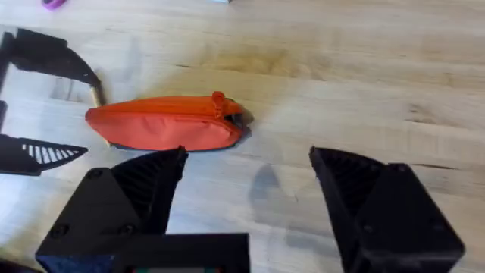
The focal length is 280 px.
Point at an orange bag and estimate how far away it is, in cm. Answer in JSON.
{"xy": [164, 122], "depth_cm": 37.0}
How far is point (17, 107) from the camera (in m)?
0.534
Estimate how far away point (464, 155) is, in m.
0.370
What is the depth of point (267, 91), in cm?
44.0
